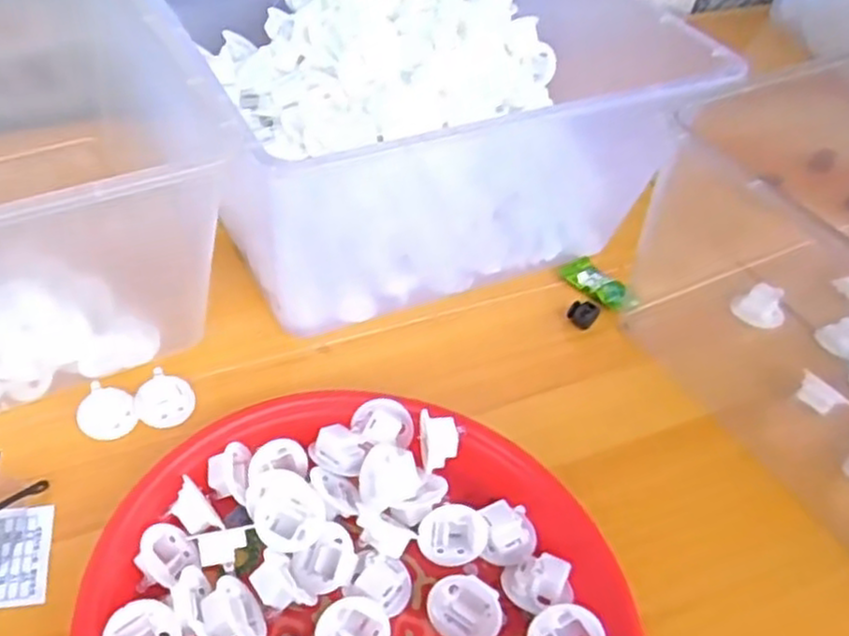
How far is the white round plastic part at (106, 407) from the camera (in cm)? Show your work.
Edges: (75, 416), (138, 416)
Actual size ≈ 3.5 cm
Size in pixels = 138 − 75 = 63 px
Focal length ≈ 740 px
Distance = focal length × actual size ÷ size in pixels = 740 × 3.5 ÷ 63 = 41.1 cm
